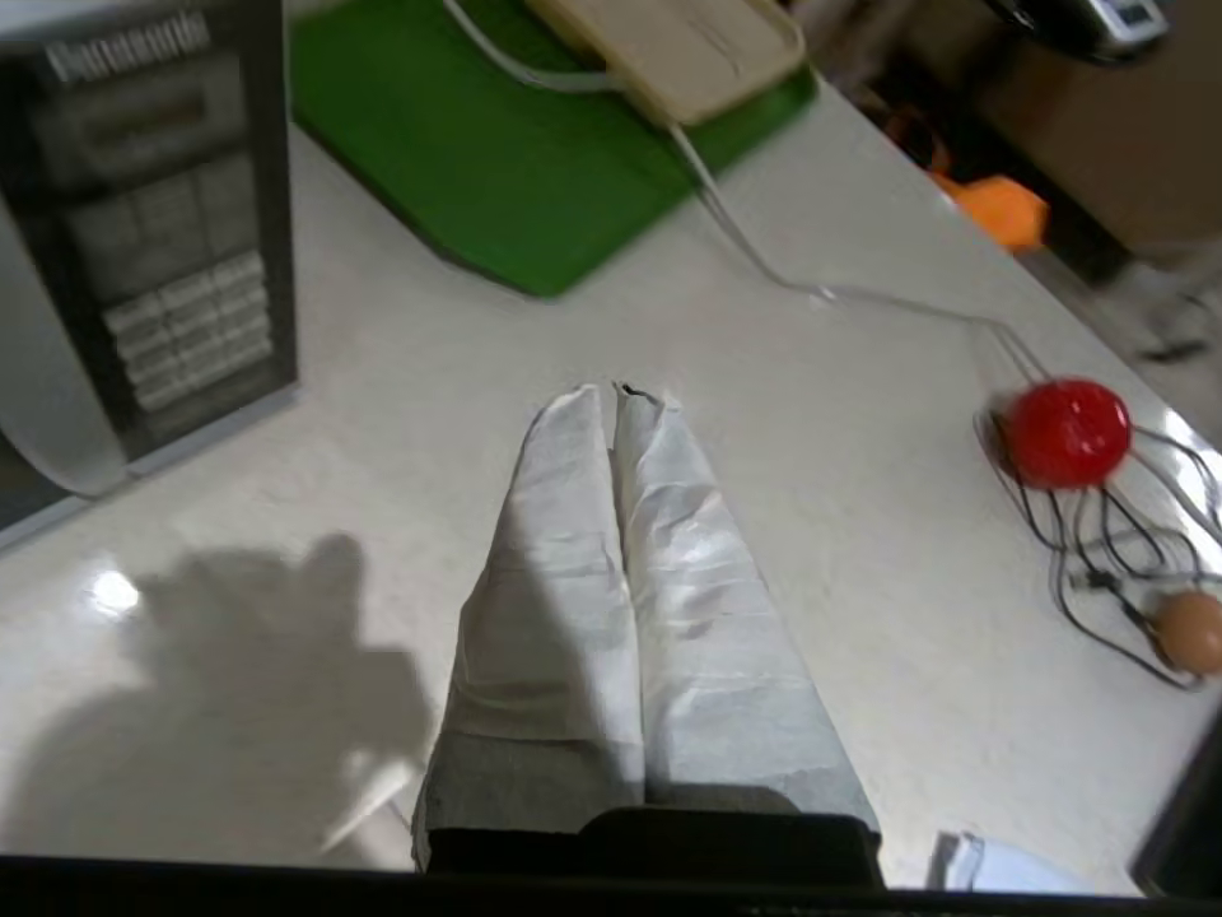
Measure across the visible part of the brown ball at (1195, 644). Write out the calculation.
Actual span ≈ 5.8 cm
Opposite edges: (1189, 589), (1200, 678)
Span in the image = sqrt((1200 - 1189)^2 + (678 - 589)^2) = 90 px
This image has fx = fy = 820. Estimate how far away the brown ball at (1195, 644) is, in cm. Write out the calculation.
Distance from the camera = focal length * actual span / span in the image = 820 * 5.8 / 90 = 52.8 cm
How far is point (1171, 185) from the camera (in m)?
1.65
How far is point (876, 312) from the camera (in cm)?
61.4
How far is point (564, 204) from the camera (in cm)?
61.2
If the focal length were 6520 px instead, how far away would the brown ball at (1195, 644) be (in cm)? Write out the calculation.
Distance from the camera = focal length * actual span / span in the image = 6520 * 5.8 / 90 = 420.2 cm
